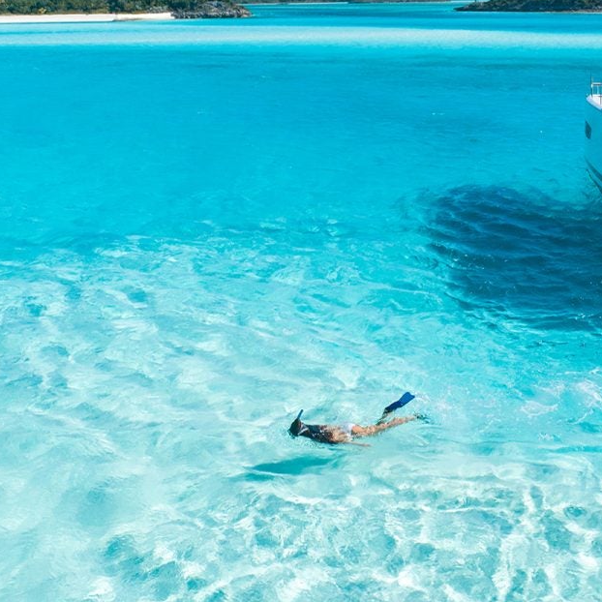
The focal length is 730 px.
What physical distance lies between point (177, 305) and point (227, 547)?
5.75 metres

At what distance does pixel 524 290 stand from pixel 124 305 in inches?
263

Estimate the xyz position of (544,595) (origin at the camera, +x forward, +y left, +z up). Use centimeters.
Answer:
(634, -206, -248)

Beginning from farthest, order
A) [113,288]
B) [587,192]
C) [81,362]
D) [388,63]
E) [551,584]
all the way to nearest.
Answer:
[388,63], [587,192], [113,288], [81,362], [551,584]

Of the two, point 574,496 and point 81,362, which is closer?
point 574,496

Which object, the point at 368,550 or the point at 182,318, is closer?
the point at 368,550

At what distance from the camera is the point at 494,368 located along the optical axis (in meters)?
10.0

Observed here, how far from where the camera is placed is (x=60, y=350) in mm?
10682

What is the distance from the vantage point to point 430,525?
281 inches

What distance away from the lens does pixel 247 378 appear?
9901 millimetres

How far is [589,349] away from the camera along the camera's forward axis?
34.0 ft

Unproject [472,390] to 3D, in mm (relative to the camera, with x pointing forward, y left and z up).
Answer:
(9507, -2219, -1148)

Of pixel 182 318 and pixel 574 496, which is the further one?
pixel 182 318

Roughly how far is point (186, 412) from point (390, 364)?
2863 millimetres

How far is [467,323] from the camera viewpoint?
11.3 meters

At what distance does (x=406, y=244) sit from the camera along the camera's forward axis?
14.8m

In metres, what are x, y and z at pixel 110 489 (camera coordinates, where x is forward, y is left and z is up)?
(7.85, 1.97, -1.95)

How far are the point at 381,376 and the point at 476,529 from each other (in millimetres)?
3054

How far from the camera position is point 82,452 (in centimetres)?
845

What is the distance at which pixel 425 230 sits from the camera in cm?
1559

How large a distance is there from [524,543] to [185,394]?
4.58m

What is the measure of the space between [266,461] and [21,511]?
2517mm

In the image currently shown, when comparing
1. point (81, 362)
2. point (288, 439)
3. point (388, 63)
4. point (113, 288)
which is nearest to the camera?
point (288, 439)
